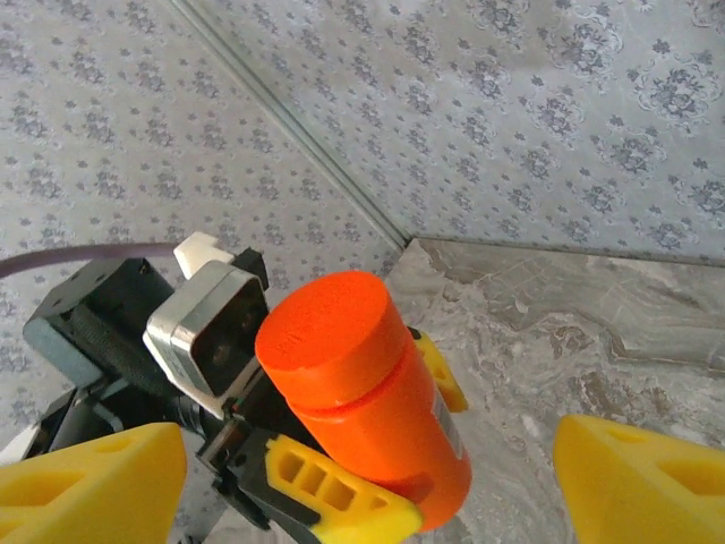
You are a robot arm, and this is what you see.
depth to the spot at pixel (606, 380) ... 50 cm.
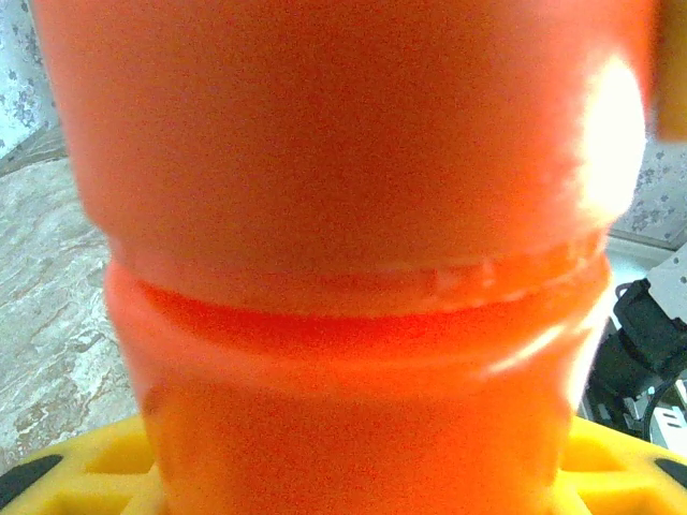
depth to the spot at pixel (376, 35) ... 4 cm.
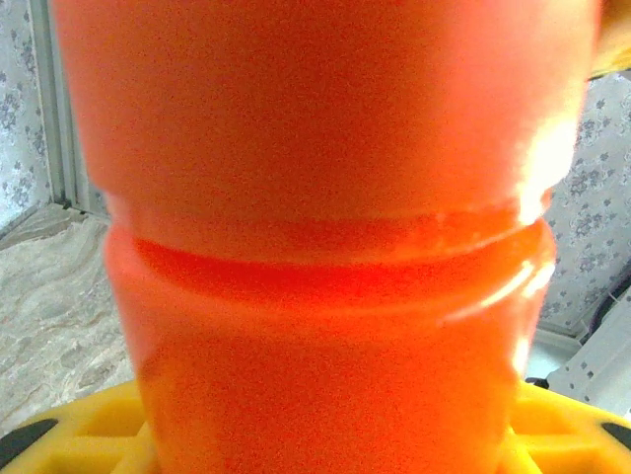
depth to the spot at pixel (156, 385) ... 5 cm.
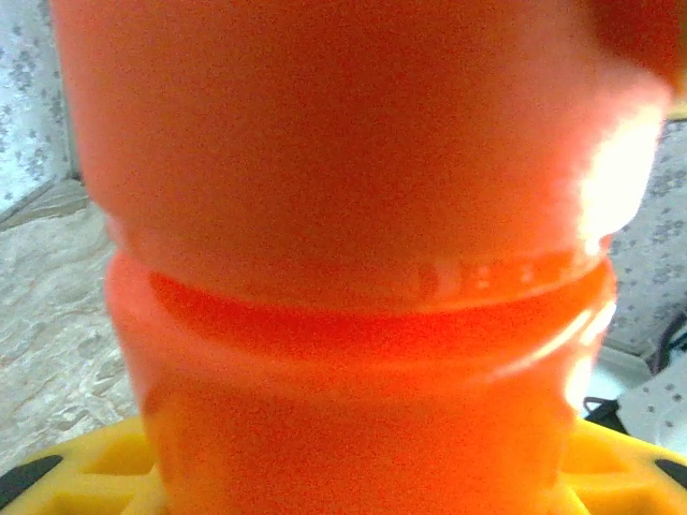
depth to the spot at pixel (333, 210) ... 4 cm.
